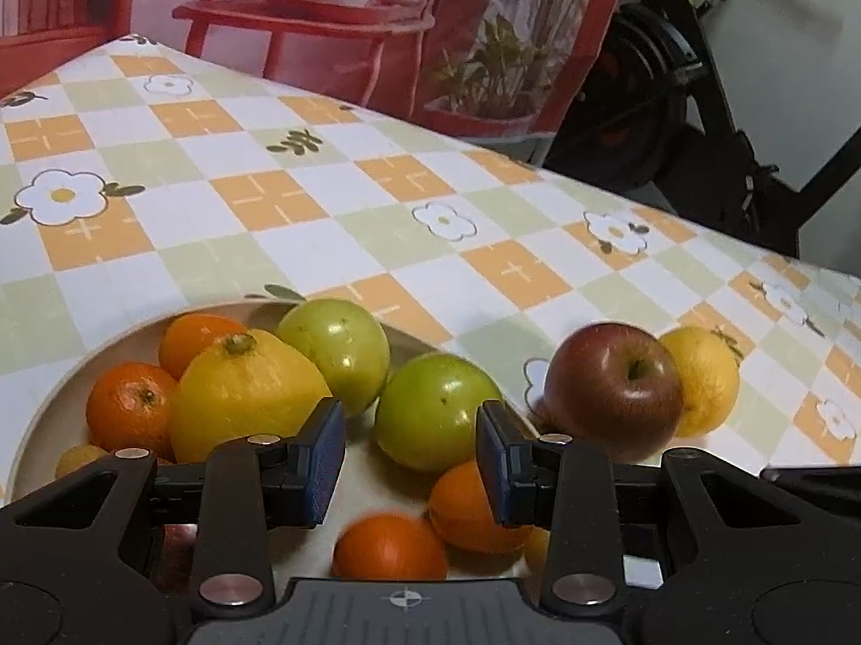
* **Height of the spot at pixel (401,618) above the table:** 5.3 in
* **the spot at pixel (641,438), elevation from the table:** 1.4 in
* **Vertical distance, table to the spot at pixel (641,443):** 1.3 in
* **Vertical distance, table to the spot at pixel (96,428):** 1.0 in
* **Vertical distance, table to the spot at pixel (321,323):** 1.9 in
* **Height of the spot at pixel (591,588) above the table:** 5.5 in
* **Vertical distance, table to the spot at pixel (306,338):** 1.7 in
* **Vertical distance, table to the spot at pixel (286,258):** 0.0 in
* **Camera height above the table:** 7.7 in
